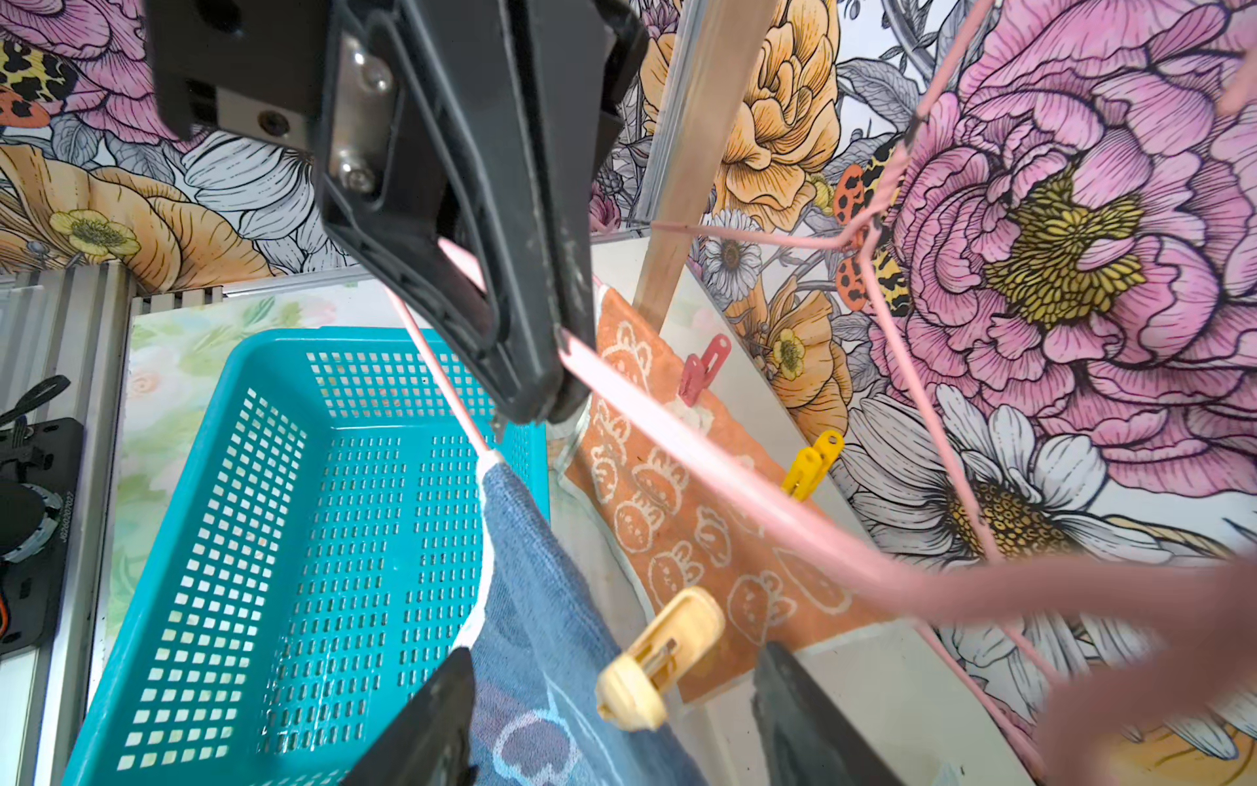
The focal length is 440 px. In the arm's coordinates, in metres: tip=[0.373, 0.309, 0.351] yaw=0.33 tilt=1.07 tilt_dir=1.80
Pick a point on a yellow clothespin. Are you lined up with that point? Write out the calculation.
Yellow clothespin: at (818, 456)
Spot straight below the gripper: (620, 662)
Error right in the image ≈ 0.116 m
Error up in the image ≈ 0.099 m
Image right, in the arm's axes = (cos(yaw), sin(yaw)) = (cos(0.33), sin(0.33)) = (0.946, 0.324)
Image up, in the arm's axes = (-sin(yaw), cos(yaw)) = (-0.324, 0.946)
Move = error right · image right + error up · image up = 0.116 · (0.946, 0.324) + 0.099 · (-0.324, 0.946) = (0.078, 0.131) m
Target = tip + move = (0.373, 0.309) + (0.078, 0.131) = (0.451, 0.440) m
Distance to move = √(0.078² + 0.131²) = 0.152 m
Lined up (within 0.02 m)? 0.152 ≥ 0.02, so no
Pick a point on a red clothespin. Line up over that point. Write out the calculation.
Red clothespin: at (700, 372)
Spot straight below the gripper: (620, 662)
Error right in the image ≈ 0.064 m
Error up in the image ≈ 0.153 m
Image right, in the arm's axes = (cos(yaw), sin(yaw)) = (cos(0.33), sin(0.33)) = (0.946, 0.324)
Image up, in the arm's axes = (-sin(yaw), cos(yaw)) = (-0.324, 0.946)
Move = error right · image right + error up · image up = 0.064 · (0.946, 0.324) + 0.153 · (-0.324, 0.946) = (0.011, 0.165) m
Target = tip + move = (0.373, 0.309) + (0.011, 0.165) = (0.384, 0.474) m
Distance to move = √(0.011² + 0.165²) = 0.165 m
Already lined up (within 0.02 m)? 0.165 ≥ 0.02, so no
